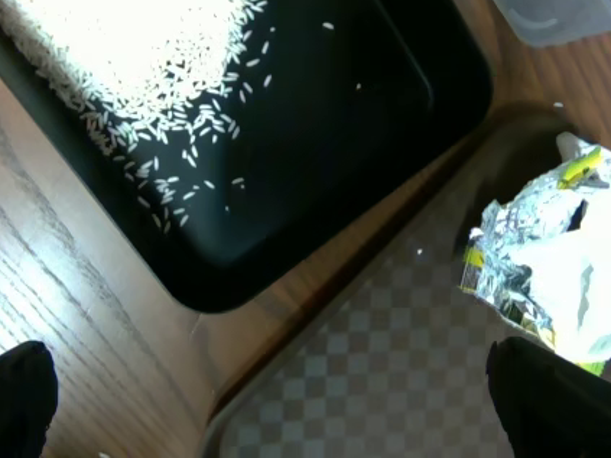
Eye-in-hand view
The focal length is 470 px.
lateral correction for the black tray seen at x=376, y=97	Right by 5.9 cm
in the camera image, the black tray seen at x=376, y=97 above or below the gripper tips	Above
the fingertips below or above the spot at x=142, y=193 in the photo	Below
